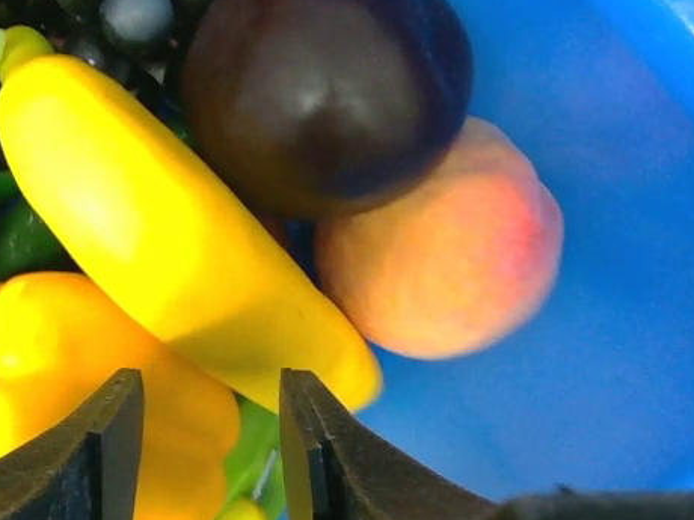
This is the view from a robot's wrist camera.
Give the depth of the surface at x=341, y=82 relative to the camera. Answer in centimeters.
About 13.4 cm.
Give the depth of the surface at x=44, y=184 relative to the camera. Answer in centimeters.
About 13.0 cm.
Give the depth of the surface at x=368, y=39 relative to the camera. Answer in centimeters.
About 13.2 cm.
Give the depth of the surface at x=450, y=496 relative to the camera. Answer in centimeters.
About 7.8 cm.
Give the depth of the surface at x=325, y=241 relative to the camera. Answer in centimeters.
About 18.4 cm.
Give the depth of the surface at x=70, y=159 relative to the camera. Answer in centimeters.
About 12.9 cm.
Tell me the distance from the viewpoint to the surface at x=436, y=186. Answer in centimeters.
About 17.2 cm.
